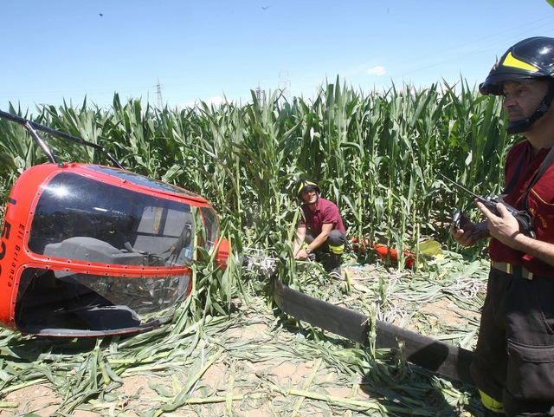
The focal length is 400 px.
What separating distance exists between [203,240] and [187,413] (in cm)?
126

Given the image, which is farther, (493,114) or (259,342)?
(493,114)

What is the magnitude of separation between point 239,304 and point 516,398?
2317 millimetres

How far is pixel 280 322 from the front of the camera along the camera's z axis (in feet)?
10.7

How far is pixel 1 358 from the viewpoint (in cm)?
271

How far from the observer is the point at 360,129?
4.80 m

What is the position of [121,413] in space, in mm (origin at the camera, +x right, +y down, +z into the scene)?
(-870, 1144, 2213)

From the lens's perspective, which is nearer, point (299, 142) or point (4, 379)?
point (4, 379)

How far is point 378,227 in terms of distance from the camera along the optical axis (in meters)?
4.99

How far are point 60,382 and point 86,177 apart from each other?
1306 mm

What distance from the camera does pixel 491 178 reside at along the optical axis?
15.5ft

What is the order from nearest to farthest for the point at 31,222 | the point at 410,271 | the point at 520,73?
1. the point at 520,73
2. the point at 31,222
3. the point at 410,271

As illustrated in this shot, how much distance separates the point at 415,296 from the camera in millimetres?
3807

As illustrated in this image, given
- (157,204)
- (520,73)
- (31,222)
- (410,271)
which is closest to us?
(520,73)

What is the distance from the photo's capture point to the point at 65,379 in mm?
2477

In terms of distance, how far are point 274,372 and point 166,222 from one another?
1338mm

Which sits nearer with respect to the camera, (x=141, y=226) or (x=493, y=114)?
(x=141, y=226)

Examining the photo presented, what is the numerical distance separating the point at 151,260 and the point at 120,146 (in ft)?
10.8

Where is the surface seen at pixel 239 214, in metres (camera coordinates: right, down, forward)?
(-0.41, 0.07, 4.34)

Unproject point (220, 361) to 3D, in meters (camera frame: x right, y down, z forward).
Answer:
(-0.38, 1.04, 2.68)

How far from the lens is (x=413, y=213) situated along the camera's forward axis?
4.62m

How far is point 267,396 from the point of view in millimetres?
2338

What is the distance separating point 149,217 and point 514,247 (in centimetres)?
231
